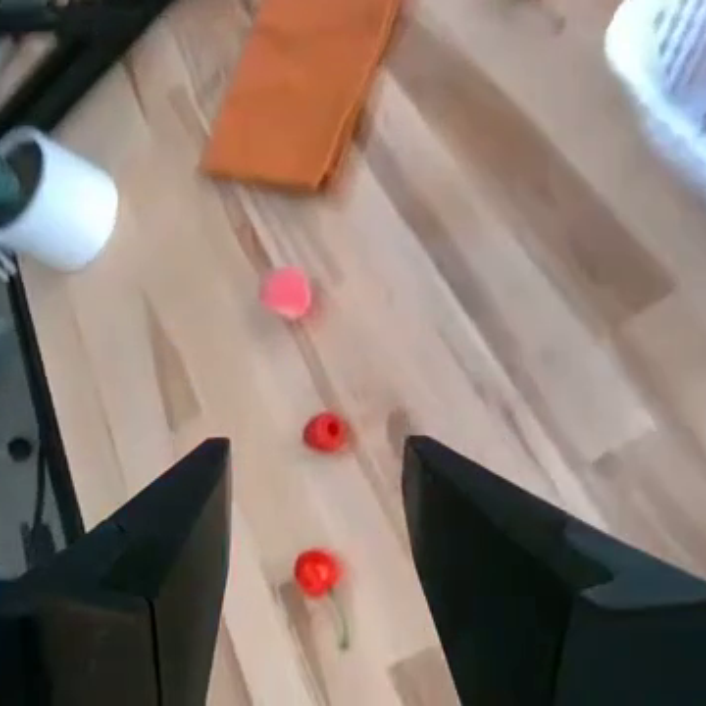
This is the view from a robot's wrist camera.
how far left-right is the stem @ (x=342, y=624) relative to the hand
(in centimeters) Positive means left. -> -3.1
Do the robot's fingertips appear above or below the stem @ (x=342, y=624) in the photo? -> above
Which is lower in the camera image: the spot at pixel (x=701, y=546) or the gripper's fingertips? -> the spot at pixel (x=701, y=546)
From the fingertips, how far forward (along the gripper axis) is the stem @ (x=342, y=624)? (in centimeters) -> 18.0
